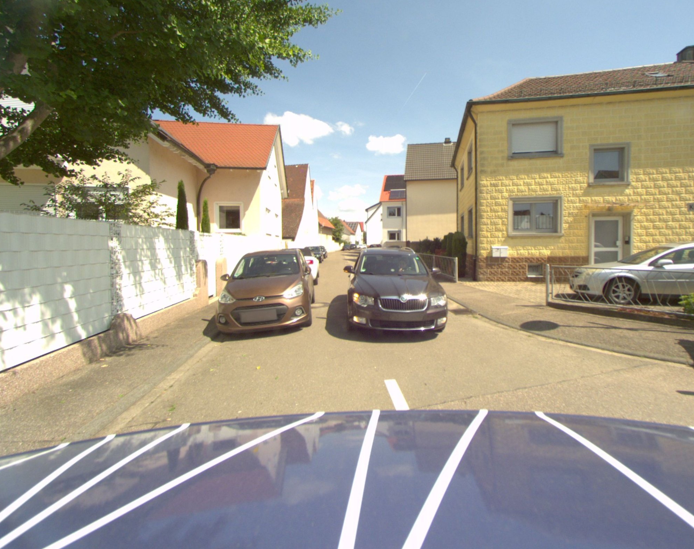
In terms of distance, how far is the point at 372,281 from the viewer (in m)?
6.16

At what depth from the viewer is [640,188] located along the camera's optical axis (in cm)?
989

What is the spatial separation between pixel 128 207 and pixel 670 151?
57.3 ft

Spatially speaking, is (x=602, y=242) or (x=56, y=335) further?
(x=602, y=242)

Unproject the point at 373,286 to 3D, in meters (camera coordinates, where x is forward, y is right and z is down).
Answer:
(5.83, 0.51, 0.20)

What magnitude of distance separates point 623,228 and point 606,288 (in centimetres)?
546

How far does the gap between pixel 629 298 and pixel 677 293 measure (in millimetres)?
861

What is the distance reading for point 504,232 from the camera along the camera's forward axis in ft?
36.8

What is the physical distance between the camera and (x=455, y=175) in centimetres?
2344

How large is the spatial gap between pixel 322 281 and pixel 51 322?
10786mm

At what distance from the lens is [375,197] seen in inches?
1487

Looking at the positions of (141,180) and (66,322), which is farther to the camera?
(141,180)

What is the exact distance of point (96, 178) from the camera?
36.0 ft

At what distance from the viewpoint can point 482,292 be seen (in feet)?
33.7

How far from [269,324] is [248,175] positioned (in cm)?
1138

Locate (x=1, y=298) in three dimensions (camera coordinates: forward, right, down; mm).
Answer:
(3644, -3506, 224)

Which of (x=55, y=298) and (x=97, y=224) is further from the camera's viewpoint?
(x=97, y=224)

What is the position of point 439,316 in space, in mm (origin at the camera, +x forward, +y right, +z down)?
(5228, 1556, 685)

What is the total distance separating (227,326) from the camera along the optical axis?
18.1 ft

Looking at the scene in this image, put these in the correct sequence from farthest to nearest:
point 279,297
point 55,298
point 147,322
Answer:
point 147,322, point 279,297, point 55,298

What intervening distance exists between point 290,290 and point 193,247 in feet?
12.7

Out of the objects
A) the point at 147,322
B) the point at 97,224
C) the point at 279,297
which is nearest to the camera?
the point at 279,297

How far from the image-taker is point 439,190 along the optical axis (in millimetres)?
23800
